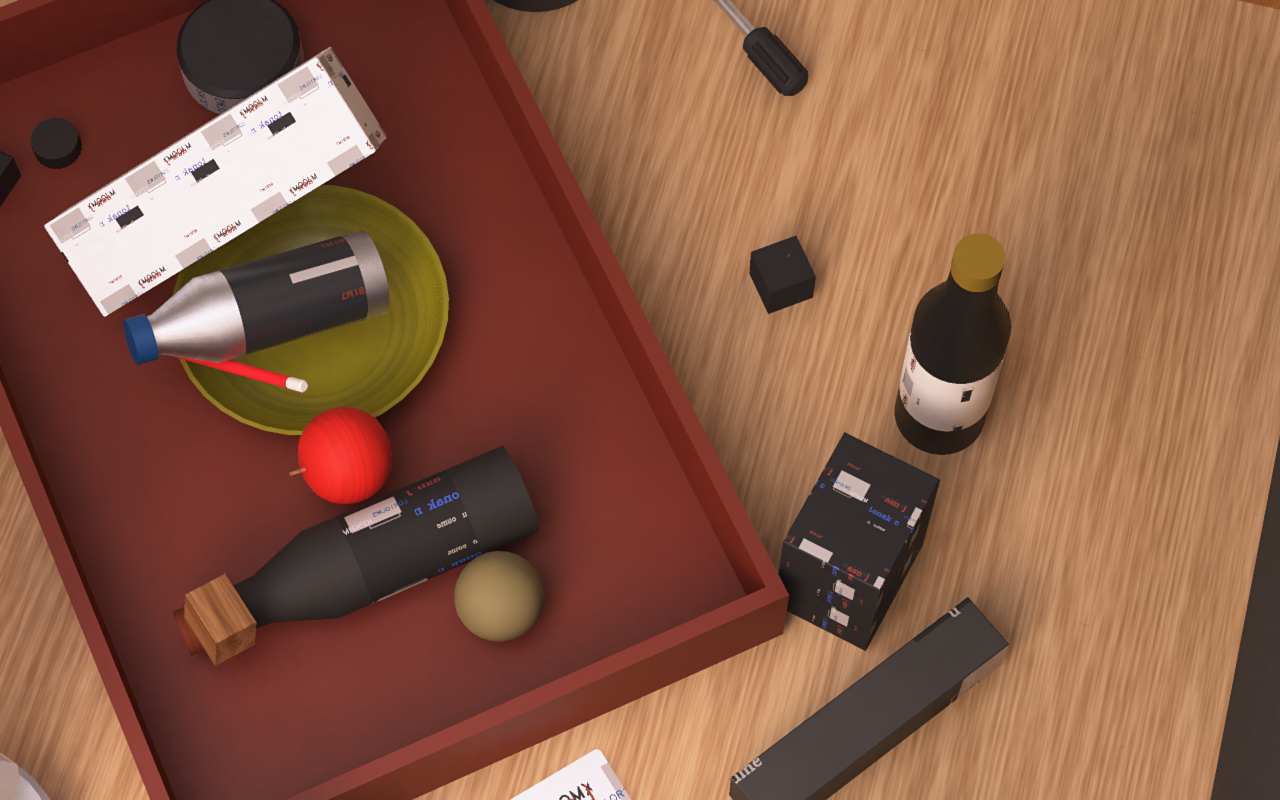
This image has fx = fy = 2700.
distance from the surface at (352, 478) to the cap at (56, 143) is roughly 0.4 m
In camera coordinates, the cube at (782, 274) has a depth of 1.8 m.
In the real scene, the cube at (782, 274) and the ball at (499, 596) are separated by 0.3 m, point to point.
In this image, the depth of the can at (236, 50) is roughly 1.8 m.
The cap at (56, 143) has a depth from the camera of 1.8 m.
The depth of the surface at (165, 398) is 1.8 m.
Along the camera's viewing axis, the ball at (499, 596) is 1.7 m out.
The surface at (217, 668) appears at a camera distance of 1.7 m.
